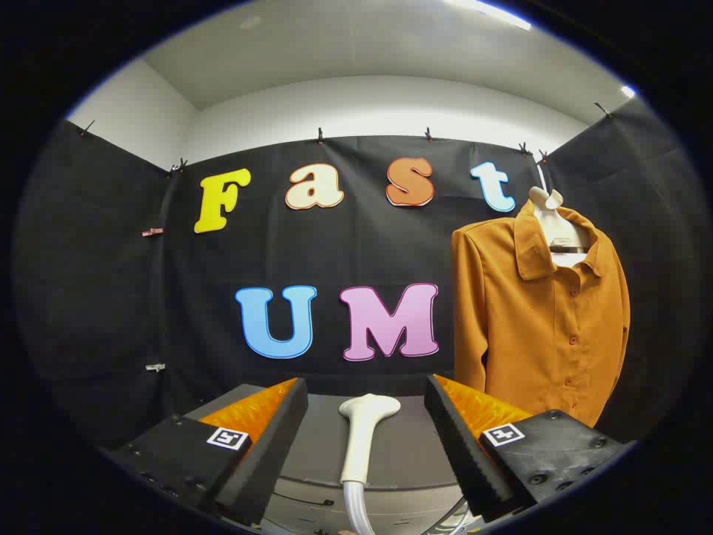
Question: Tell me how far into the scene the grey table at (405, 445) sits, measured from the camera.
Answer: Around 11.9 in.

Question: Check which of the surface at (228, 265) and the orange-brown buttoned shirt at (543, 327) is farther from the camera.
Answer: The surface at (228, 265).

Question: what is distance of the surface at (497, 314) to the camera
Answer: Around 12.8 in.

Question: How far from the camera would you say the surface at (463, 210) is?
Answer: Around 35.7 in.

